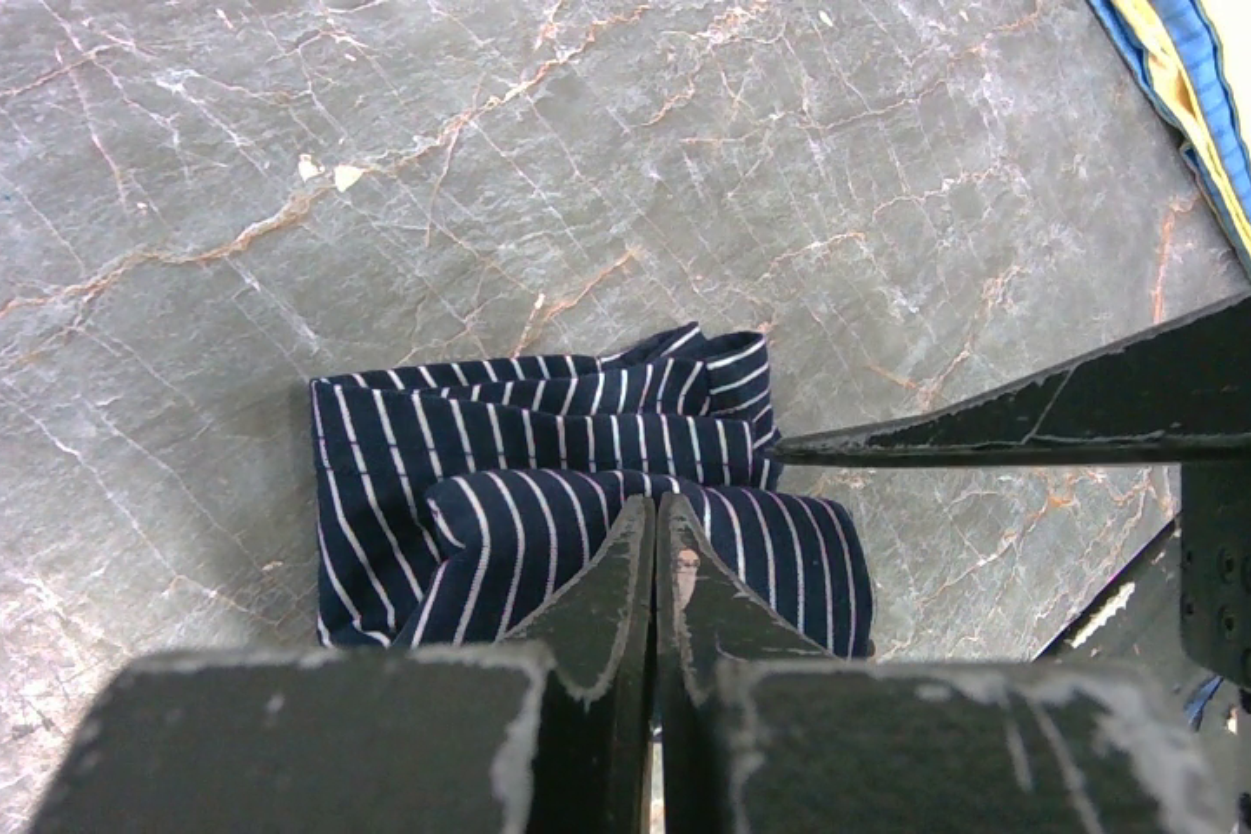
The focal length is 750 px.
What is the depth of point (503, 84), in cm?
18.1
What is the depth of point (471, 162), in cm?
17.5
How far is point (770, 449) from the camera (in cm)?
15.9
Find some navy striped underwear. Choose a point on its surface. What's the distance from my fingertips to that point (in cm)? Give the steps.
Where the fingertips would meet: at (656, 513), depth ≈ 14.9 cm
Navy striped underwear: at (489, 456), depth ≈ 14.9 cm
Forward = object depth − fingertip depth = 14.9 − 14.9 = 0.0 cm
Right of the fingertips ≈ -3.3 cm
Down from the fingertips ≈ -1.1 cm
Straight-line distance = √(forward² + right² + down²) = √(0.0² + (-3.3)² + (-1.1)²) = 3.5 cm
